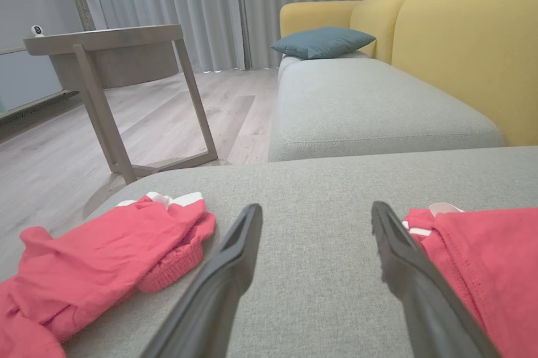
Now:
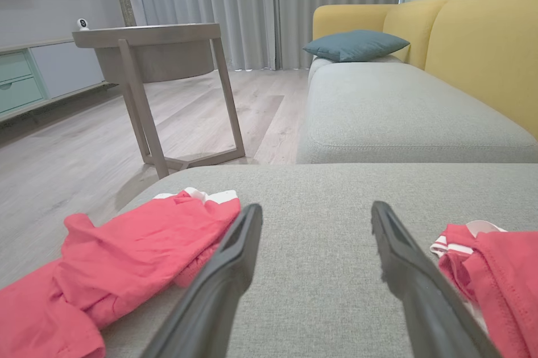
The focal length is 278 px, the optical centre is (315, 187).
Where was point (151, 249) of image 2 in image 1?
[111, 257]
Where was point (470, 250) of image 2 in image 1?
[429, 231]
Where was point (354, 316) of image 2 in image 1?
[321, 305]
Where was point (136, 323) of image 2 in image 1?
[100, 333]
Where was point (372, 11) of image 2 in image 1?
[338, 7]
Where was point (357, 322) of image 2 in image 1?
[323, 311]
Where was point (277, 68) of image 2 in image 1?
[247, 68]
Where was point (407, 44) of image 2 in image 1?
[373, 39]
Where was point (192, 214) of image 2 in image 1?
[154, 218]
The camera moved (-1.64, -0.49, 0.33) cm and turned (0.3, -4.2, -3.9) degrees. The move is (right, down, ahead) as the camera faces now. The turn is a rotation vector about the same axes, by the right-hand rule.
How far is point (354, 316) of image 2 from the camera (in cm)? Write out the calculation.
In image 1: (321, 305)
Lens distortion: small
With the camera's turn undone = (321, 305) rotated by (-0.3, 4.2, 3.9) degrees = (333, 308)
Shift in x = 333 - 354 = -21 px
Pixels from centre = 333 - 315 = 18 px
Depth = (focal length * move right - pixels from centre * move ahead) / shift = (278 * (-1.64) - 18 * 0.33) / (-21) = (-455.92 - 5.94) / (-21) = -461.86 / (-21) = 22.0 cm
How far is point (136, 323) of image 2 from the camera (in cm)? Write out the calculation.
In image 1: (100, 333)
Lens distortion: too large to triangulate
Depth by eye: about 21.7 cm
